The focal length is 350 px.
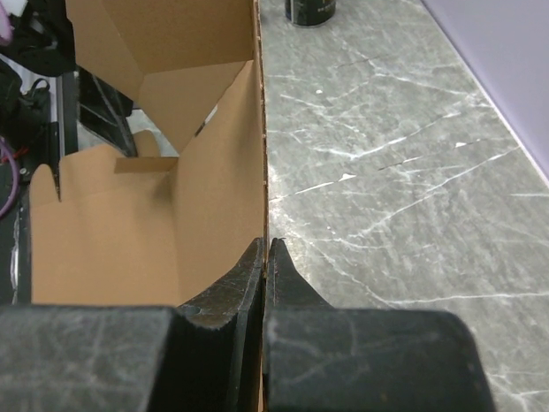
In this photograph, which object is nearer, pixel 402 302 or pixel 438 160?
pixel 402 302

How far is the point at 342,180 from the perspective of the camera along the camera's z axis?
545 mm

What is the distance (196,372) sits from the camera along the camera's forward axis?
0.143ft

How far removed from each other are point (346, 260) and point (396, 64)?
0.386 meters

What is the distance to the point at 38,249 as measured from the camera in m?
0.465

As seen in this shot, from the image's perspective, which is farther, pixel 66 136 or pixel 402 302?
pixel 66 136

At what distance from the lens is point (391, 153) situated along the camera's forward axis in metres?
0.559

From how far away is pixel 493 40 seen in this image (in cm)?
56.5

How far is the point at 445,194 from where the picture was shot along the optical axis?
52.4 centimetres

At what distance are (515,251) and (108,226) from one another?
560 millimetres

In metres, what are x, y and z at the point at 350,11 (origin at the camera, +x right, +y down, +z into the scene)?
(0.155, -0.398, 0.699)

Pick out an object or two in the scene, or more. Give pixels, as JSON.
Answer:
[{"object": "thin cardboard wall", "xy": [213, 197]}]

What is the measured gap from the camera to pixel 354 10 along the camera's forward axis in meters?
0.700

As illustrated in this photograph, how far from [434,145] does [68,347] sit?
608 millimetres

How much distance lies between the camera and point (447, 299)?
0.463m

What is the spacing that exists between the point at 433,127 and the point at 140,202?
1.555ft

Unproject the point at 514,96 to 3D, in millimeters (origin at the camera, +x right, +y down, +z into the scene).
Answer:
(394, -180, 558)

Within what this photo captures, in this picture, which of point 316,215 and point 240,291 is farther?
point 316,215
